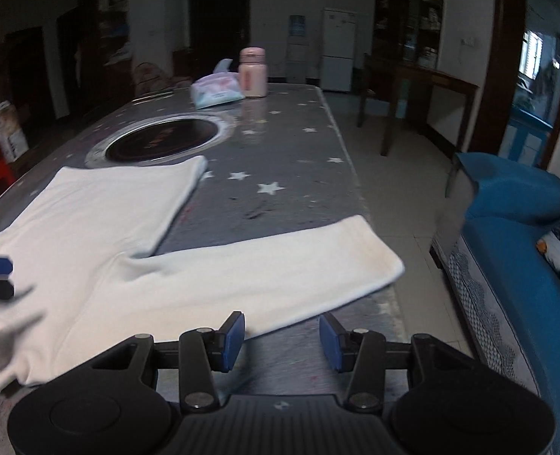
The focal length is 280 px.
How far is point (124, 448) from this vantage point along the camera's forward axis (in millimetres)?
32

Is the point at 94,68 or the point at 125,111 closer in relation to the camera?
the point at 125,111

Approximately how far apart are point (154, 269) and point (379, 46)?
16.130 feet

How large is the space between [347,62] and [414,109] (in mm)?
1578

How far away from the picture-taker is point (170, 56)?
3.492 metres

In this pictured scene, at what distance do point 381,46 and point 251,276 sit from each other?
485.9 cm

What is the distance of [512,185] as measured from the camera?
0.767 m

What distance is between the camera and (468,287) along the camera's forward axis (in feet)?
2.704

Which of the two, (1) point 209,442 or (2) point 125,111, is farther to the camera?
(2) point 125,111

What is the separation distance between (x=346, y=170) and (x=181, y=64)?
14.607ft

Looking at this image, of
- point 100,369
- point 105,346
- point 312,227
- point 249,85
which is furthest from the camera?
point 249,85

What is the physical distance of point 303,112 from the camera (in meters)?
0.627

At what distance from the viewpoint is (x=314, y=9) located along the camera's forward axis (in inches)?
140.77

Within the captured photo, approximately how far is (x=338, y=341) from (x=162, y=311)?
144 mm

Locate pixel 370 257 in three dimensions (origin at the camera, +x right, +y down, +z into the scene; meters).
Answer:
(0.077, 0.025, 0.230)

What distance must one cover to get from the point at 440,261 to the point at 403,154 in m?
1.416

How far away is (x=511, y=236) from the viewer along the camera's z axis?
77.1 cm

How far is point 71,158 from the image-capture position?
0.469 m

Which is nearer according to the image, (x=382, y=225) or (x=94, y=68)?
(x=382, y=225)

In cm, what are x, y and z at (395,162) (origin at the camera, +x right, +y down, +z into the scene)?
(91.8, -53.2, 206.6)

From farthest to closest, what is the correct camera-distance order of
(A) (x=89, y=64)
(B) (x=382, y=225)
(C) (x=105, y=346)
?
(A) (x=89, y=64) > (B) (x=382, y=225) > (C) (x=105, y=346)

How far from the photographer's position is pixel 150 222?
27.4cm

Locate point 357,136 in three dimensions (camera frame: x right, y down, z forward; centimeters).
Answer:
(72.5, -86.7, 247.8)
